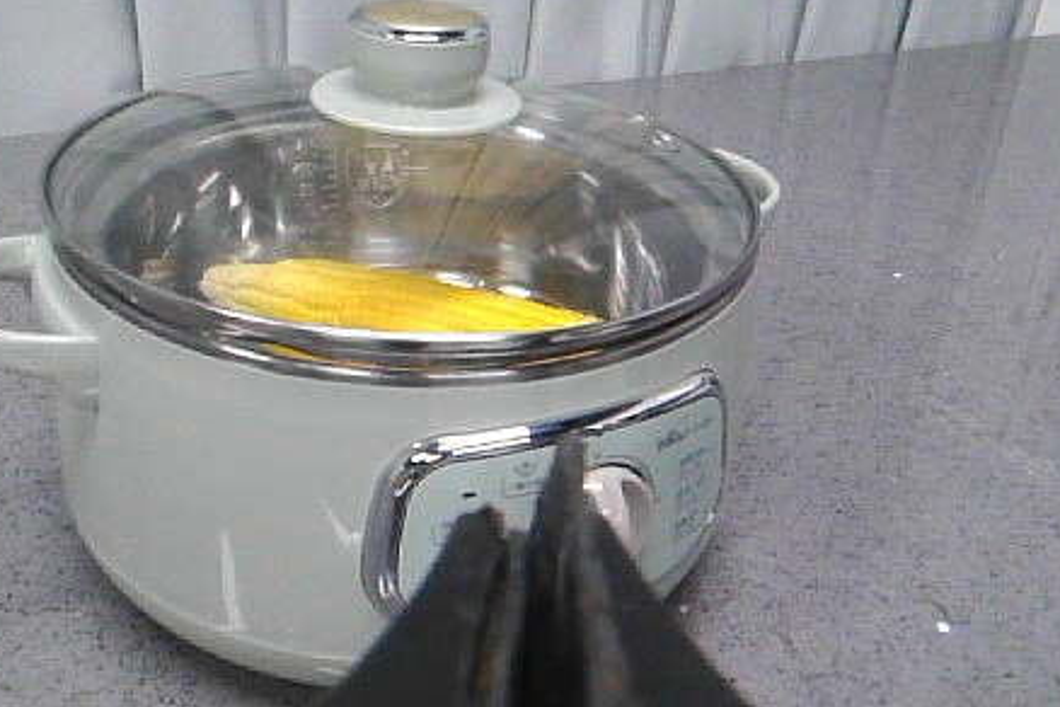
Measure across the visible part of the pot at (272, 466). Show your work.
Physical span ≈ 28.0 cm
Edges: (65, 478), (777, 195)
Apparent span = √((777 − 65)² + (478 − 195)²) = 766 px
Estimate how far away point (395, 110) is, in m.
0.381
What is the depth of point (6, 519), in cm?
45.4
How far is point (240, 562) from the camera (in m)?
0.346
